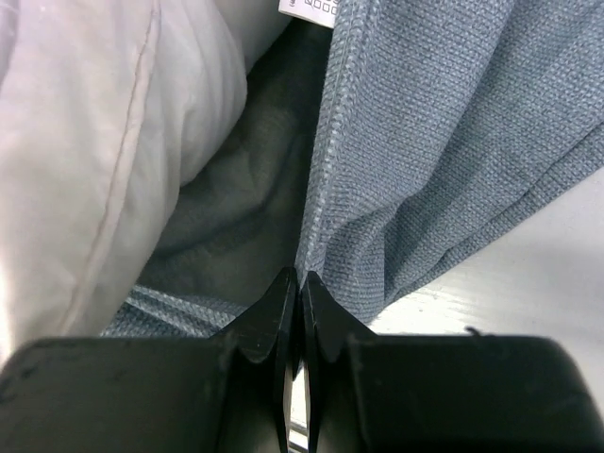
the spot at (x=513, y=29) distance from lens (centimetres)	15.3
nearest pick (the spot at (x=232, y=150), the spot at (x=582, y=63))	spot at (x=582, y=63)
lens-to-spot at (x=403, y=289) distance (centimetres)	20.1
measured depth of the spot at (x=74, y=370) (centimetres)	3.0
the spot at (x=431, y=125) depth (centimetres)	14.5
